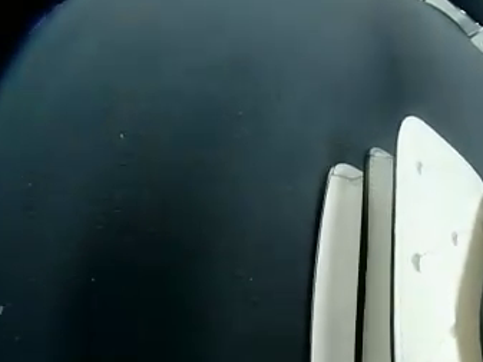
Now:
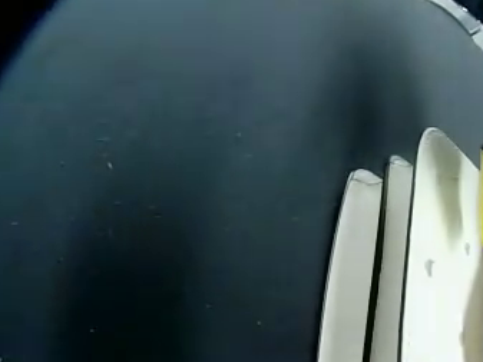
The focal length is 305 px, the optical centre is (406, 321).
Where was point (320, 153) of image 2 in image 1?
[308, 144]
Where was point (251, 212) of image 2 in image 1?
[241, 195]
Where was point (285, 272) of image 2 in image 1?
[271, 251]
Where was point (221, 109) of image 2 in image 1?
[216, 104]
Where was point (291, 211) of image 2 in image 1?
[279, 195]
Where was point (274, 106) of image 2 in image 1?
[265, 101]
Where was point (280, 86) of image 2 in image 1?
[271, 83]
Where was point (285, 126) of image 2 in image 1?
[276, 119]
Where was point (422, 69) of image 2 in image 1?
[412, 67]
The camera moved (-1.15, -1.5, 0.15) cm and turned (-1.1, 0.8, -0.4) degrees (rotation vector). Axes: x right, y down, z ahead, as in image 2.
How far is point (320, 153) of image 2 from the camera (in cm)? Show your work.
In image 1: (308, 144)
Lens distortion: too large to triangulate
Estimated depth ≈ 15.4 cm
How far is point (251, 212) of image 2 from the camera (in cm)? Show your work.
In image 1: (241, 195)
Lens distortion: too large to triangulate
Estimated depth ≈ 12.4 cm
